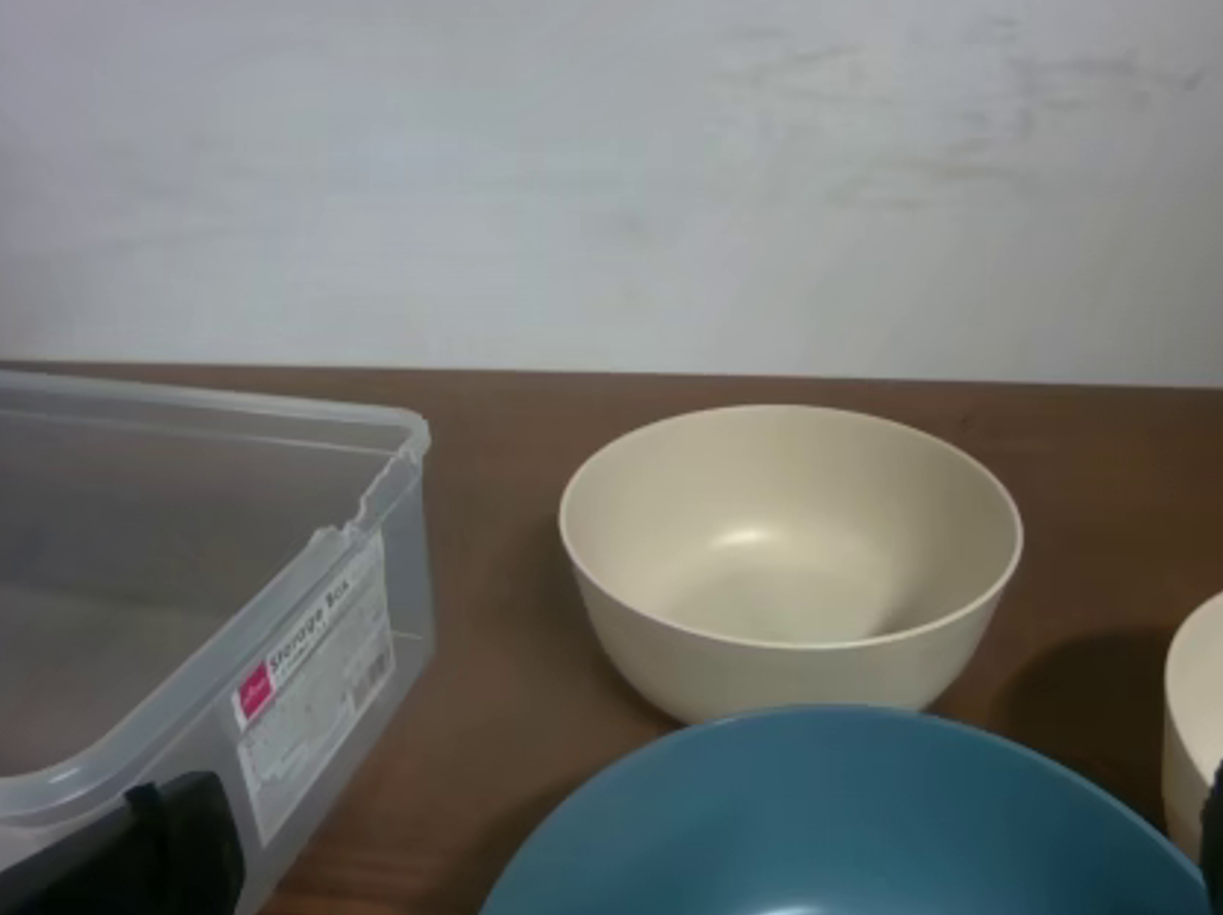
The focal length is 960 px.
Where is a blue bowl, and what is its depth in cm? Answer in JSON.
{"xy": [843, 857], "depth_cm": 26.4}
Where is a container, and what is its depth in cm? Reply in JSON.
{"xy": [171, 532], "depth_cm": 37.9}
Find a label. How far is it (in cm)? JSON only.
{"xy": [309, 687], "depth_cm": 27.2}
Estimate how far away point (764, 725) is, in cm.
25.7
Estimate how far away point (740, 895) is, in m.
0.259
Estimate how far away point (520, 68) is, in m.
0.554
